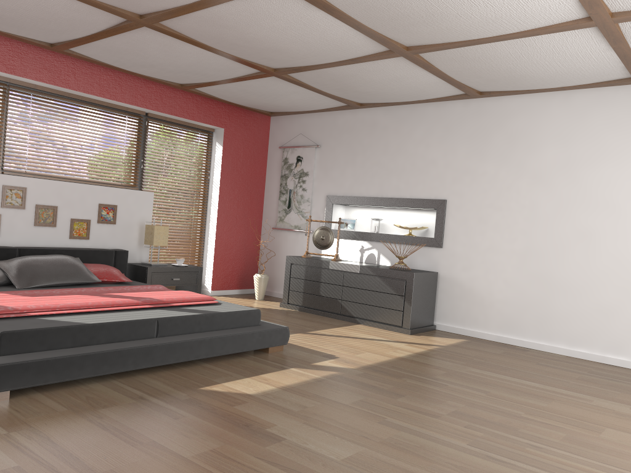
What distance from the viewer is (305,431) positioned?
8.46ft

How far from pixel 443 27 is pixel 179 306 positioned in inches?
104

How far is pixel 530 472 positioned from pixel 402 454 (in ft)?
1.78

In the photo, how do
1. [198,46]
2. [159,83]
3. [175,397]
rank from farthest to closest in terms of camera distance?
[159,83] → [198,46] → [175,397]

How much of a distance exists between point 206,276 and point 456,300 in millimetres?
3121

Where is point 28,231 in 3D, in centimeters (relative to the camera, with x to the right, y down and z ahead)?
(-263, -4, 501)

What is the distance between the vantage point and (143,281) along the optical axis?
5540 mm

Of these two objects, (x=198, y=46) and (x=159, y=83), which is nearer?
(x=198, y=46)

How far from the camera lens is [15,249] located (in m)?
4.76

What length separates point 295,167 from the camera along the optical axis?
23.3ft

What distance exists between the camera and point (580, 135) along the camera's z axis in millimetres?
4936

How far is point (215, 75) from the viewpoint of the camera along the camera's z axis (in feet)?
17.3

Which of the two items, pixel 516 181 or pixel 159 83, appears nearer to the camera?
pixel 516 181

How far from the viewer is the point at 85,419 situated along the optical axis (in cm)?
250

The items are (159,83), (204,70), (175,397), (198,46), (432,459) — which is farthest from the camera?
(159,83)

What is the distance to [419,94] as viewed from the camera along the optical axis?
5.33 m

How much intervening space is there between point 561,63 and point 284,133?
3909 millimetres

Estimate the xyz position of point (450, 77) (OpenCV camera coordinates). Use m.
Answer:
(1.17, -1.38, 4.76)

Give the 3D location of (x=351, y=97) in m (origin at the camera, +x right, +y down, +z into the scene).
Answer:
(0.38, -1.46, 5.70)

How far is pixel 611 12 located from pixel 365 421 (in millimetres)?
2782

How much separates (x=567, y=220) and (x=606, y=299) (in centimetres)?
77

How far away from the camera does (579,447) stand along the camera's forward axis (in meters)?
2.67

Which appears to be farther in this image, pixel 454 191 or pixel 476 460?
pixel 454 191
